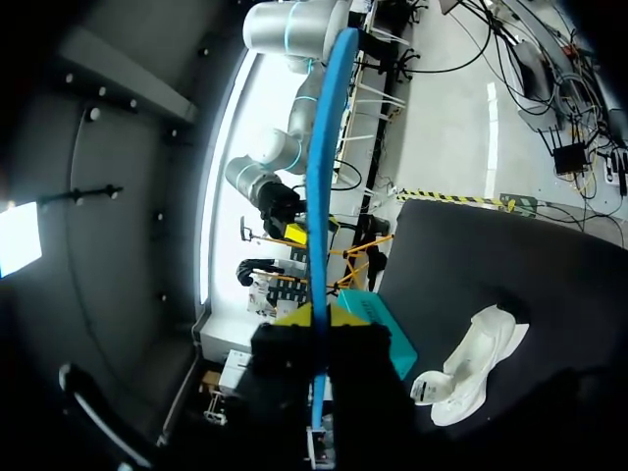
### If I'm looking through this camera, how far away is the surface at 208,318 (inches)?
Approximately 135.0 inches.

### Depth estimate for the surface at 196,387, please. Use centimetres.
Approximately 232.8 centimetres.

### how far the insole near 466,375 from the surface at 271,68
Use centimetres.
Approximately 401.7 centimetres.

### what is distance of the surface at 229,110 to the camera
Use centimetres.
Approximately 243.9 centimetres.

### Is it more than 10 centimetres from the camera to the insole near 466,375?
Yes.

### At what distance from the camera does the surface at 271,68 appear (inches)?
Approximately 104.5 inches.

